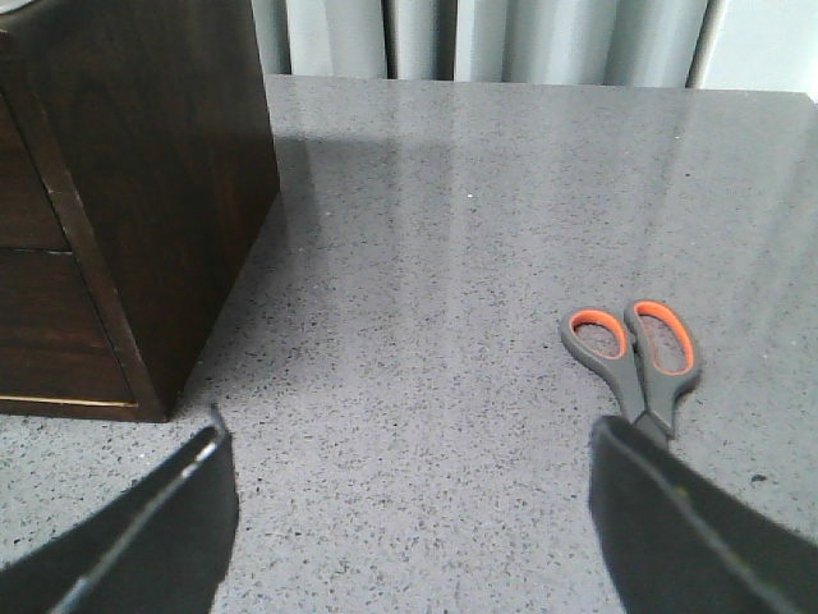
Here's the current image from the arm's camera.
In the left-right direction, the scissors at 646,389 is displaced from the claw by 13.1 cm right.
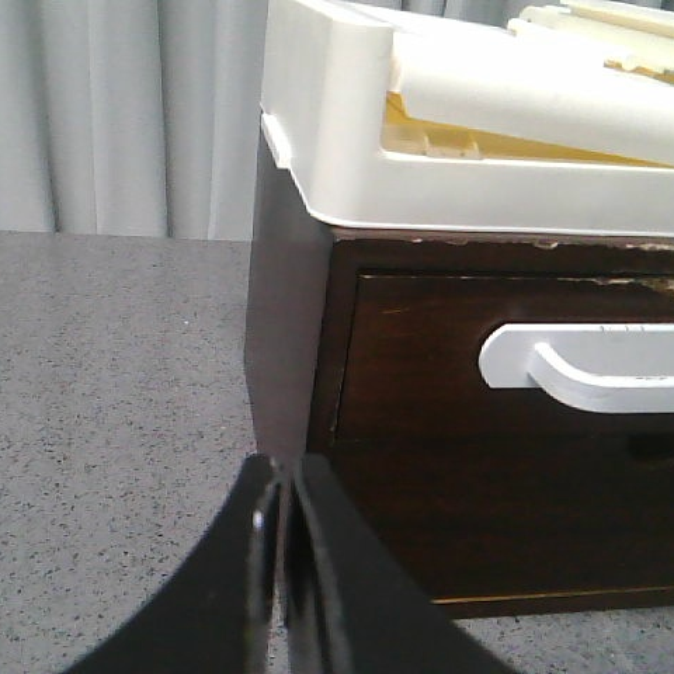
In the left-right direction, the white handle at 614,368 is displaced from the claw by 13.8 cm right.
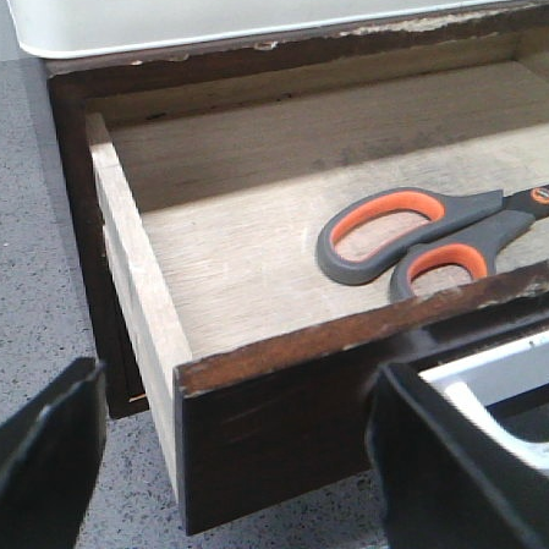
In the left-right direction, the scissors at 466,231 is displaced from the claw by 10.5 cm right.
